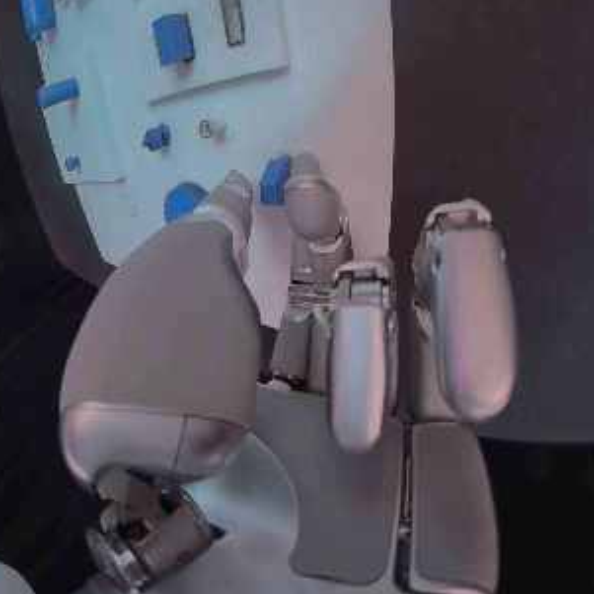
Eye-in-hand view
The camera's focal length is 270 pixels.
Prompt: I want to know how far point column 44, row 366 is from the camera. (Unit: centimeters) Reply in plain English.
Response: The camera sees point column 44, row 366 at a depth of 56.6 cm.

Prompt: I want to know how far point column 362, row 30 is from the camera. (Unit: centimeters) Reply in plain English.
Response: The camera sees point column 362, row 30 at a depth of 9.7 cm.

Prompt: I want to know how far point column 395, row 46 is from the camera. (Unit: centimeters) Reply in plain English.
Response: The camera sees point column 395, row 46 at a depth of 9.7 cm.

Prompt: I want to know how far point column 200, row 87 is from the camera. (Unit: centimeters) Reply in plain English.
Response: The camera sees point column 200, row 87 at a depth of 14.0 cm.

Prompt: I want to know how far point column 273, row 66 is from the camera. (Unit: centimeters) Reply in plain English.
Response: The camera sees point column 273, row 66 at a depth of 11.4 cm.

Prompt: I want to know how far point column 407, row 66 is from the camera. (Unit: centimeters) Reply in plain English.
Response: The camera sees point column 407, row 66 at a depth of 10.1 cm.

